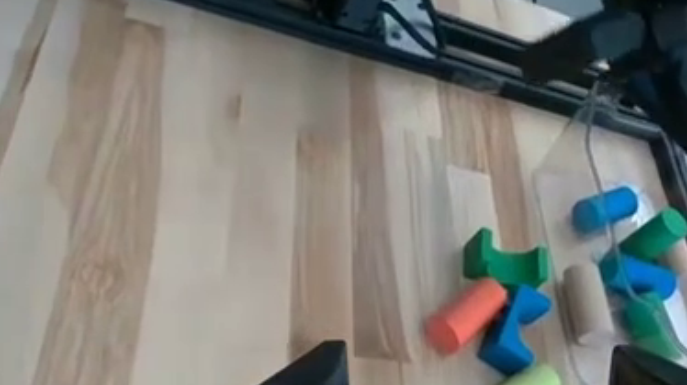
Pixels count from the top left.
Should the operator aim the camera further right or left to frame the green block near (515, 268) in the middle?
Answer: Right.
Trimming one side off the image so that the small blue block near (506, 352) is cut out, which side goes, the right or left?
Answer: Right.
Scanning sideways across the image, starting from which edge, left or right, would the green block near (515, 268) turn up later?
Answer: Left.
